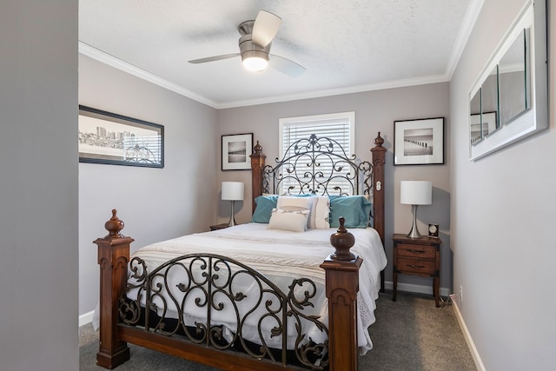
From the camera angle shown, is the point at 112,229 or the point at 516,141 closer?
the point at 516,141

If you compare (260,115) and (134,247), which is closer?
(134,247)

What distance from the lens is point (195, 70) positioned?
350 centimetres

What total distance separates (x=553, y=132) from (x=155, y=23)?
104 inches

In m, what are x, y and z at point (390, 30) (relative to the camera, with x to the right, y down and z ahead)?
(0.95, -1.31, 2.60)

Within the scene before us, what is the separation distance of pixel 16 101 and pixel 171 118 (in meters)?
3.55

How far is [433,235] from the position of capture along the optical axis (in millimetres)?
3527

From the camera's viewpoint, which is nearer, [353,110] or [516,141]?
[516,141]

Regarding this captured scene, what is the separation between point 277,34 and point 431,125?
220 cm

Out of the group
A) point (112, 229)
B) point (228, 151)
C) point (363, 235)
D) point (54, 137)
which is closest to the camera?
point (54, 137)

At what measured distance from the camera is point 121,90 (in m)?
3.30

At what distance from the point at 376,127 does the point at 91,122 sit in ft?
10.6

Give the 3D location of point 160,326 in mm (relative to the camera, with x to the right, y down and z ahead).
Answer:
(-806, 964, 2098)

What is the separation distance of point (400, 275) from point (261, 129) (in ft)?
9.09

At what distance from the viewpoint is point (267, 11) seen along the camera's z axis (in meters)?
2.12

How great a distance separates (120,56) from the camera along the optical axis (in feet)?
10.1

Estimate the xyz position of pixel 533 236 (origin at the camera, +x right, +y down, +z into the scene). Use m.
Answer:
(1.04, 0.21, 1.24)

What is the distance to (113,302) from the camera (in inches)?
85.6

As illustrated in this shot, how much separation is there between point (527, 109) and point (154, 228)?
362cm

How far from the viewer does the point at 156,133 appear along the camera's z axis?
3744 mm

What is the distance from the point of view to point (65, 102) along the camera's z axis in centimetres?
73

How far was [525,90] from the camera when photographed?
1266mm

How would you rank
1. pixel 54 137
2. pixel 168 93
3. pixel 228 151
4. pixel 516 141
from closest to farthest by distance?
pixel 54 137
pixel 516 141
pixel 168 93
pixel 228 151
